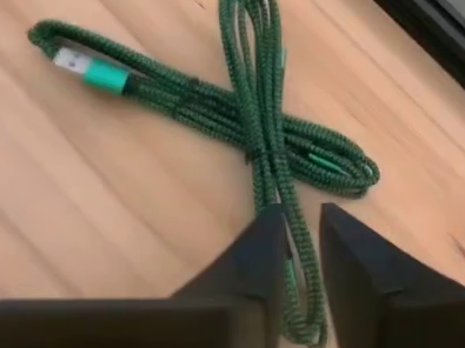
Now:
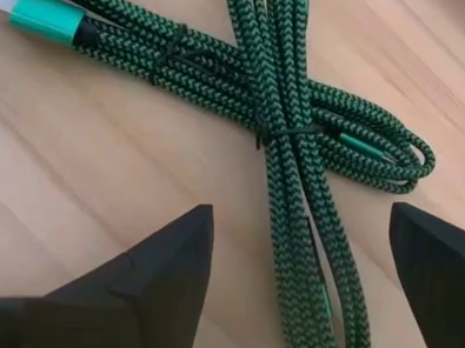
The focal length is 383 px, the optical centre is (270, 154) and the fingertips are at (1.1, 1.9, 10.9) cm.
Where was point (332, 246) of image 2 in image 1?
[296, 233]
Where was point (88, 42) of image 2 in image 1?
[132, 91]
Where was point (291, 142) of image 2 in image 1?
[269, 160]
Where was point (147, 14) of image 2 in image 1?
[172, 72]
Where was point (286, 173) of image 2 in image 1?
[265, 181]
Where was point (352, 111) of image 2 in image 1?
[318, 137]
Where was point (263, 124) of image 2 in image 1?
[249, 147]
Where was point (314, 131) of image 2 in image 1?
[288, 152]
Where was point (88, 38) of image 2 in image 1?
[132, 89]
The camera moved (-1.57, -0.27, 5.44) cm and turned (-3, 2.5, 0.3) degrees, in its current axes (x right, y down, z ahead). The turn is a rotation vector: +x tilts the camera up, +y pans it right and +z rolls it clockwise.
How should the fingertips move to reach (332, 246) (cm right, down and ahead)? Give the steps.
Match in image 1: (296, 233)
Lens distortion: small
Corrected for the turn = (296, 233) rotated by (3, -2.5, -0.3) degrees = (279, 212)
Shift in x = 279 - 332 = -53 px
Pixels from centre = 279 - 270 = 9 px
Depth = (focal length * move right - pixels from centre * move ahead) / shift = (383 * (-1.57) - 9 * 5.44) / (-53) = (-601.31 - 48.96) / (-53) = -650.27 / (-53) = 12.3 cm
Right of the camera = (x - centre x) * depth / focal length = (332 - 270) * 12.3 / 383 = 2.0 cm
Down from the camera = (y - centre y) * depth / focal length = (246 - 154) * 12.3 / 383 = 3.0 cm
Offset = (right, down, depth) - fingertips = (2.0, 3.0, 12.3) - (1.1, 1.9, 10.9) = (0.9, 1.1, 1.4) cm
Between the fingers? maybe
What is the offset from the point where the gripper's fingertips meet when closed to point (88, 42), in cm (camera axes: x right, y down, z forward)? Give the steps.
Match in image 1: (132, 91)
Lens distortion: small
Corrected for the turn = (132, 91) rotated by (3, -2.5, -0.3) degrees = (111, 70)
Shift in y = 70 - 42 = 28 px
Pixels from centre = 70 - 154 = -84 px
Depth = (focal length * move down - pixels from centre * move ahead) / shift = (383 * (-0.27) - (-84) * 5.44) / 28 = (-103.41 - (-456.96)) / 28 = 353.55 / 28 = 12.6 cm
Right of the camera = (x - centre x) * depth / focal length = (88 - 270) * 12.6 / 383 = -6.0 cm
Down from the camera = (y - centre y) * depth / focal length = (42 - 154) * 12.6 / 383 = -3.7 cm
Offset = (right, down, depth) - fingertips = (-6.0, -3.7, 12.6) - (1.1, 1.9, 10.9) = (-7.1, -5.6, 1.7) cm
Between the fingers? no
